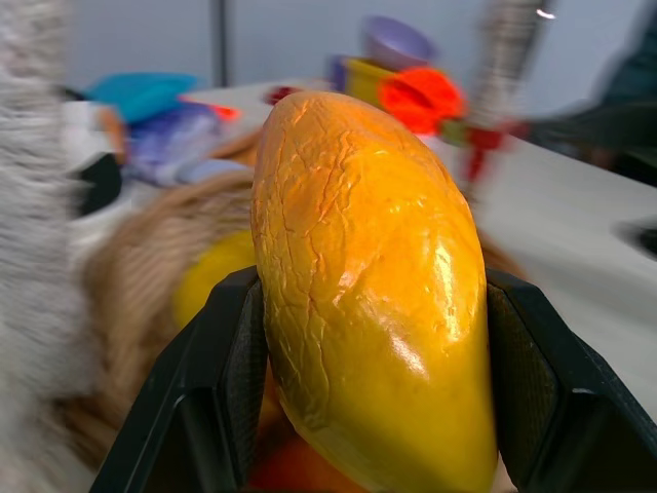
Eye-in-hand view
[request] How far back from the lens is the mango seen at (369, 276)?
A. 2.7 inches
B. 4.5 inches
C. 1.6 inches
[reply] A.
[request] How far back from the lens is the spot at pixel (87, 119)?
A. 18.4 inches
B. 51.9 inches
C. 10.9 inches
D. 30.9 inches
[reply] C.
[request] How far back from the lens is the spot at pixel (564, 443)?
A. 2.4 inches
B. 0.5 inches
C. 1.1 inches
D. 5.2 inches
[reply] A.
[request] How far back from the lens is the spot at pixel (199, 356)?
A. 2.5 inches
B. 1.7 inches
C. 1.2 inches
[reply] A.
